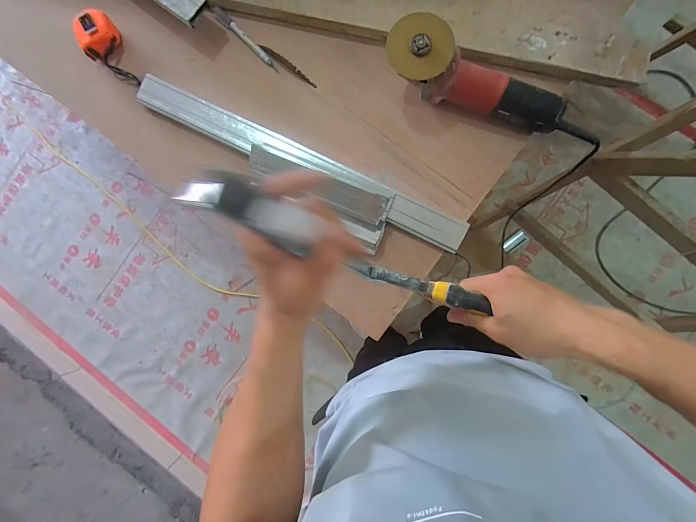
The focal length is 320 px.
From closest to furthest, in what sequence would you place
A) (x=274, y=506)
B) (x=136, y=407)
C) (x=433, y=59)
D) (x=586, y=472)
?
(x=586, y=472), (x=274, y=506), (x=433, y=59), (x=136, y=407)

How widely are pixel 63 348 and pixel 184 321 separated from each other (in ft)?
1.822

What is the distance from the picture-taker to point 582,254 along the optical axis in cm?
120.6

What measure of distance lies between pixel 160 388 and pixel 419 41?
4.984 feet

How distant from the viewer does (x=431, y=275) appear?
126.9 cm

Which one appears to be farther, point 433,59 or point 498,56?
point 498,56

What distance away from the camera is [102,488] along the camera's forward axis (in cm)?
105.1

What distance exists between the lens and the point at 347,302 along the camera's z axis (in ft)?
1.845

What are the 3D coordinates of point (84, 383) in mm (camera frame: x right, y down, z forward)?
(-1091, 508, 1336)

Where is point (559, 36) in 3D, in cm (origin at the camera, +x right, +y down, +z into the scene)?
(32.3, -34.3, 49.4)

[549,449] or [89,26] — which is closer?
[549,449]

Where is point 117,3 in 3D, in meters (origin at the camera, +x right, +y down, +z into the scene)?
(-0.421, -0.470, 0.590)

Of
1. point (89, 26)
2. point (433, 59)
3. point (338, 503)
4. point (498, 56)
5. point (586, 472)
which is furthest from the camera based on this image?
point (89, 26)

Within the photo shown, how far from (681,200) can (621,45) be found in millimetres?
992

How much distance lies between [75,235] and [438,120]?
163.6 centimetres

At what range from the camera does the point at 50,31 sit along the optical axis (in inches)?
23.91

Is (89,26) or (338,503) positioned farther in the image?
(89,26)

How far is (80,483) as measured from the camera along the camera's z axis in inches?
40.30

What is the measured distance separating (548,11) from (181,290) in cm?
144.5

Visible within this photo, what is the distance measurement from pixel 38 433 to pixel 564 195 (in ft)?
6.538

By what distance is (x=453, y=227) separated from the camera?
1.699 ft

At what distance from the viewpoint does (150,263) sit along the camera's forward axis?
139.2 centimetres

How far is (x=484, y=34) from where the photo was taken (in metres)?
0.506
